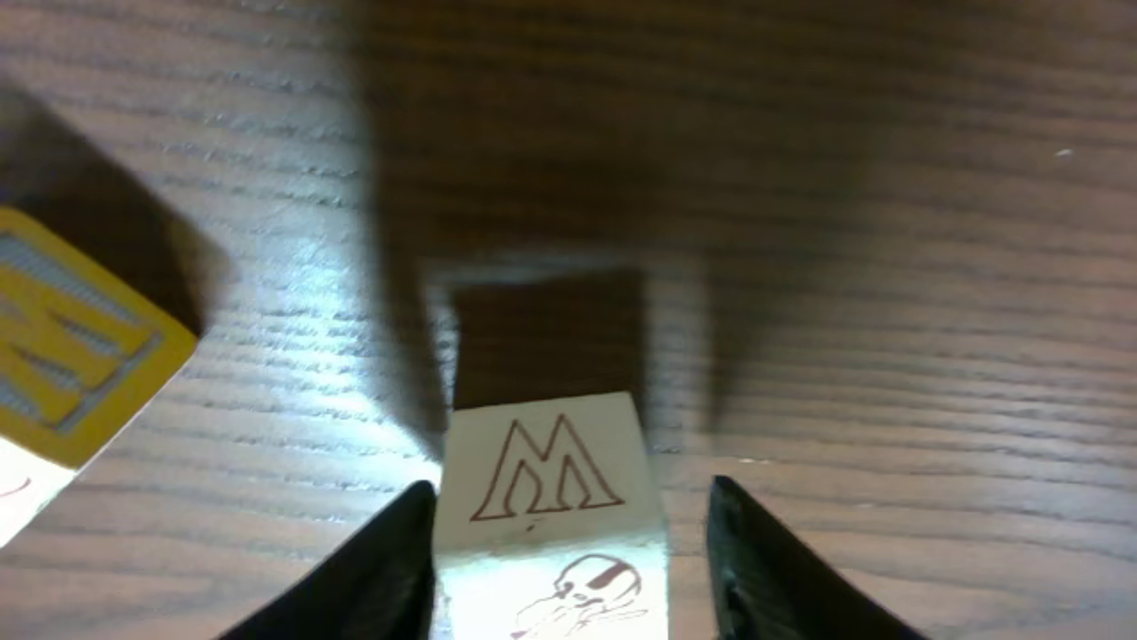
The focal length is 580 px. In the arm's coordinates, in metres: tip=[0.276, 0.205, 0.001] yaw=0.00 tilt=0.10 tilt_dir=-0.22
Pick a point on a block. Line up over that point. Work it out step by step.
Block: pixel (551, 525)
Going straight down, the gripper lands at: (562, 529)
Offset right in the image ≈ -0.002 m
Offset up in the image ≈ 0.016 m
Image right, in the arm's axes = (cos(yaw), sin(yaw)) = (cos(0.00), sin(0.00)) = (1.000, 0.000)
Image up, in the arm's axes = (-sin(yaw), cos(yaw)) = (0.000, 1.000)
Move = offset right × image right + offset up × image up = -0.002 × (1.000, 0.000) + 0.016 × (0.000, 1.000) = (-0.002, 0.016) m
Goal = tip + move = (0.276, 0.205) + (-0.002, 0.016) = (0.274, 0.221) m
Distance to move = √((-0.002)² + 0.016²) = 0.016 m
Lined up to begin with (within 0.02 m)? 0.016 < 0.02, so yes
